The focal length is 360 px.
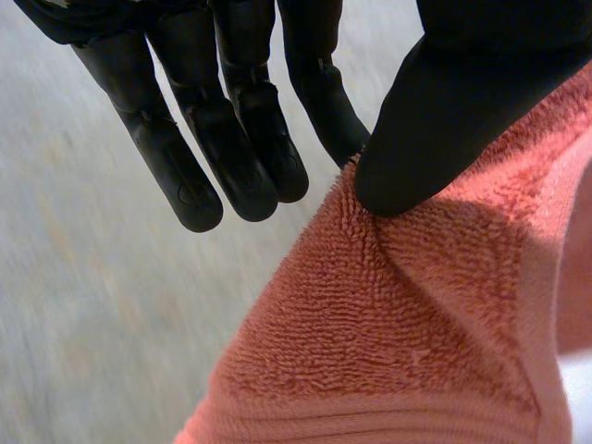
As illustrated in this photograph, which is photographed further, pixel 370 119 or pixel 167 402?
pixel 370 119

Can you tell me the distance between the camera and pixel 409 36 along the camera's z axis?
2.516 ft

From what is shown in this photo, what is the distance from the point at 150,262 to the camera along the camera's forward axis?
57.2 centimetres

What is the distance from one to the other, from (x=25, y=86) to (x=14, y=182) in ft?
0.548

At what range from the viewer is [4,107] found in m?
0.582

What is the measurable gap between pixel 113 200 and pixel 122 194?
1.7 cm

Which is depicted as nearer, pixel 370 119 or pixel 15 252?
pixel 15 252

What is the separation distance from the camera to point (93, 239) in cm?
56.4

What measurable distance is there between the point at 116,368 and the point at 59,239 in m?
0.216

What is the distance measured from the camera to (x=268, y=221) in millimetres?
621

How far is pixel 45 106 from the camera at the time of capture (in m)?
0.594

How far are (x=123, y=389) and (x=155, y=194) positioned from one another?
30.0cm

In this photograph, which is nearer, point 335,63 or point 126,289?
point 126,289

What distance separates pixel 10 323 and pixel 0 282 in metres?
0.062

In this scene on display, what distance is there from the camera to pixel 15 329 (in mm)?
519

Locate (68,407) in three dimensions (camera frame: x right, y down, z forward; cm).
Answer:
(-32.4, 25.9, 51.1)

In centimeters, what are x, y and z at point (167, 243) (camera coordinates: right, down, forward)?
(-20.7, 3.0, 58.3)

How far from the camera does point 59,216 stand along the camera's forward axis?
1.844ft

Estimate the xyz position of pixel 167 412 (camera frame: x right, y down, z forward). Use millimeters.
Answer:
(-190, 276, 531)

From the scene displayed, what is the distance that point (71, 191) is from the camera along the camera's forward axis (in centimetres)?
57.4
